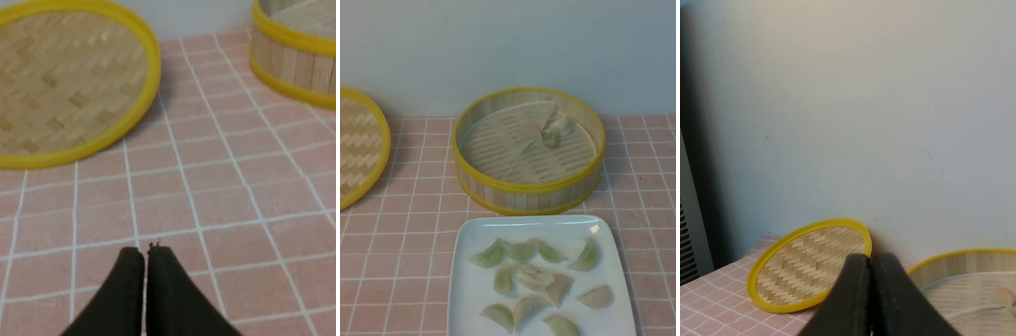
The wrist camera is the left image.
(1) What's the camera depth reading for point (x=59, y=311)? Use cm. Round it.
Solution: 27
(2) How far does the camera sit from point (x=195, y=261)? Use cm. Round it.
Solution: 29
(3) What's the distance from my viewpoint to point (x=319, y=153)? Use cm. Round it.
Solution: 38
